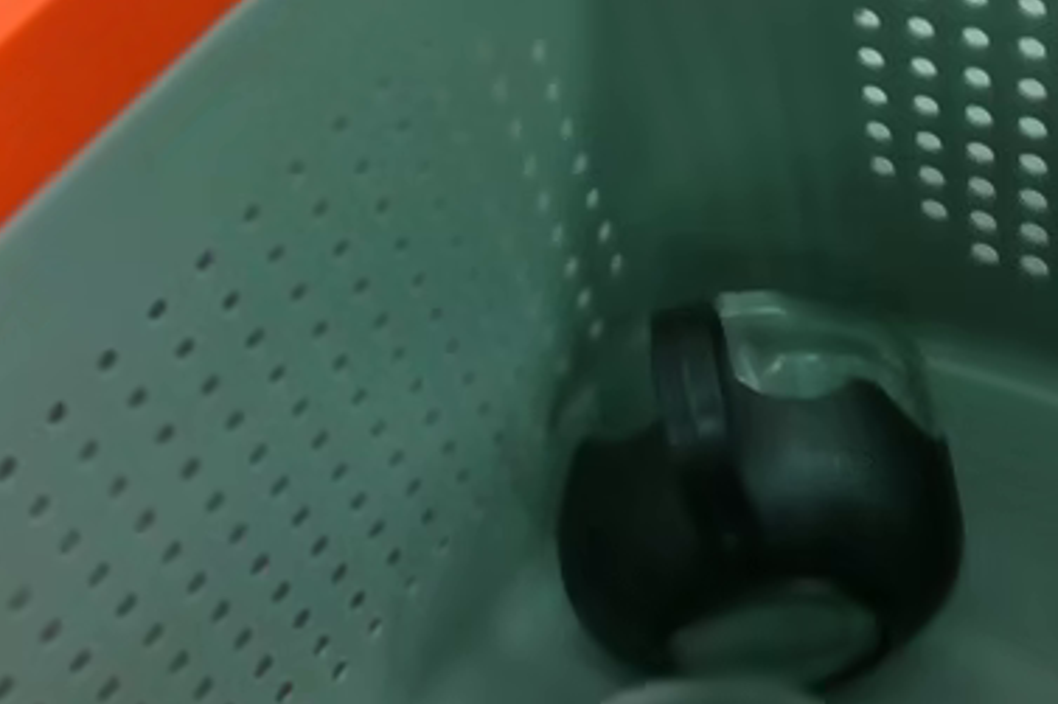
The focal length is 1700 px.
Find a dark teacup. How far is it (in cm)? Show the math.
Location: (756, 506)
Endpoints: (565, 477), (957, 500)
Span in pixels = sqrt((957 - 565)^2 + (500 - 477)^2) = 393 px
True span: about 7.4 cm
Depth = focal length * true span / span in pixels = 1700 * 7.4 / 393 = 32.0 cm
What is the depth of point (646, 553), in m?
0.313
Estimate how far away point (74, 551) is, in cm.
25.1
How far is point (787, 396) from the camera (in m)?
0.317
